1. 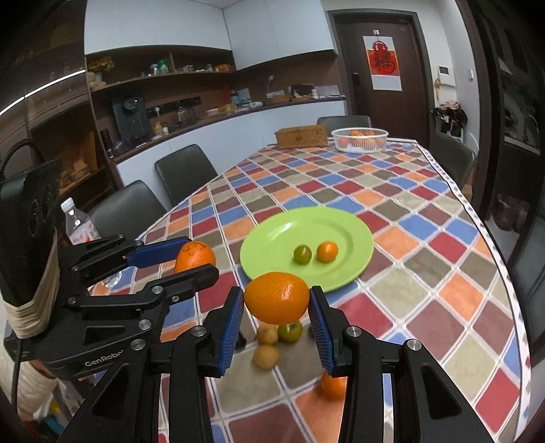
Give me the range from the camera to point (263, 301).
About 10.5 centimeters from the camera.
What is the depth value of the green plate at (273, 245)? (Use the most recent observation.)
That's 36.9 centimeters.
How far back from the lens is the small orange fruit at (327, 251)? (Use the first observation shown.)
Estimated at 29.9 centimeters.
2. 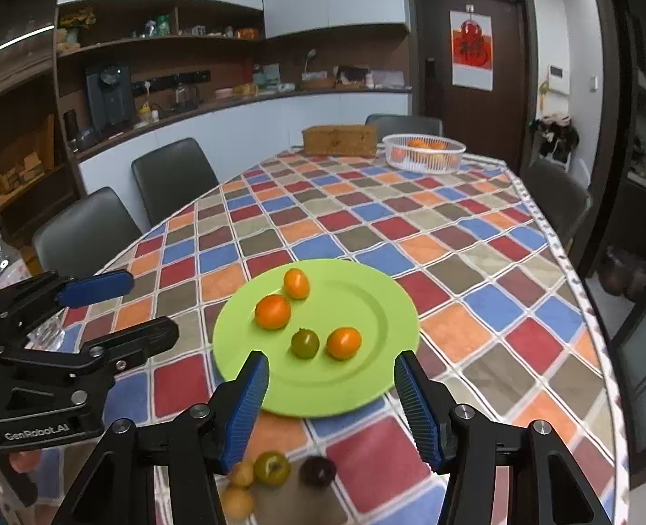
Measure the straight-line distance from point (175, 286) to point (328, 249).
Estimated: 24.7 centimeters.
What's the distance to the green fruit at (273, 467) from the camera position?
I'd estimate 16.3 centimeters.
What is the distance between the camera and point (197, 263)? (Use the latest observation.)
44.2 centimeters from the camera.
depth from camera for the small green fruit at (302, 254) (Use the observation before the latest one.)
Estimated at 31.0 centimeters.
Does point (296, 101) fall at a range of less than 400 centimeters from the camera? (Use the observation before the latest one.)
Yes
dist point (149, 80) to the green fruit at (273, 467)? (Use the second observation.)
~183.9 centimeters
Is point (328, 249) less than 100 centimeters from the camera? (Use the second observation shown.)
Yes
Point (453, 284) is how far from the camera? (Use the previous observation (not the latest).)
Close to 21.7 centimeters.
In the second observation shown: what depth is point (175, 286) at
Estimated at 39.4 centimeters.
